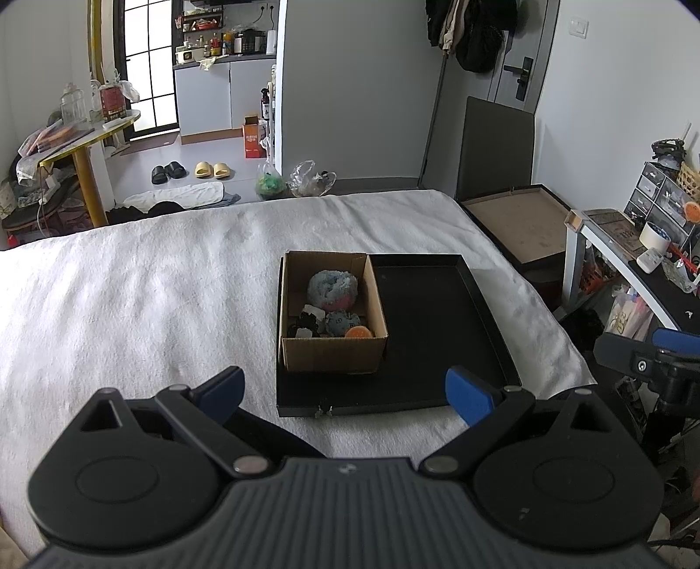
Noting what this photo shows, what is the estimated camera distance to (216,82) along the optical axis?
78.39 inches

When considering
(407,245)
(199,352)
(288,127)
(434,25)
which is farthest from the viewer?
(288,127)

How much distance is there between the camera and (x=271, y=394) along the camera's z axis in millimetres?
440

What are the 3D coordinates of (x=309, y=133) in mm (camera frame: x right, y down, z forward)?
(-189, -805, 1517)

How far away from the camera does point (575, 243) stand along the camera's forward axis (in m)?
0.562

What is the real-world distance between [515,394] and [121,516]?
106 mm

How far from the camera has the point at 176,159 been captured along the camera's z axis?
80.25 inches

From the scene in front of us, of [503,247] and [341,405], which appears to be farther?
[503,247]

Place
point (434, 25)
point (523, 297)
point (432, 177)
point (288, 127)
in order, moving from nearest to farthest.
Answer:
point (523, 297) → point (434, 25) → point (288, 127) → point (432, 177)

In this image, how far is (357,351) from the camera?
16.54 inches

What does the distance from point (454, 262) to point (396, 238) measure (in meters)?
0.153

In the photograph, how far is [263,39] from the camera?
1.995 m

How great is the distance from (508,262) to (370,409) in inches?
19.76

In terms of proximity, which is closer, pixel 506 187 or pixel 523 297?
pixel 523 297

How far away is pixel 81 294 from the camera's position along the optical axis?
1.758 feet

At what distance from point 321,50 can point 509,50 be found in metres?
0.852

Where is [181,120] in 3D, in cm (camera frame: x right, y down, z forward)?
(-133.8, -138.7, 212.9)

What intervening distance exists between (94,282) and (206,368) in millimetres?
391

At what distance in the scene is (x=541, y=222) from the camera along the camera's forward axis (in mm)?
843

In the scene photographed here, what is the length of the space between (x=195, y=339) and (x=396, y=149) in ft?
5.259

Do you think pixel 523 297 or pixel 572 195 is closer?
pixel 523 297

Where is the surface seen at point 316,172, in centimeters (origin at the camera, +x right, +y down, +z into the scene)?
(-15.9, -63.8, 166.2)

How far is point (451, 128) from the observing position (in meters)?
1.494
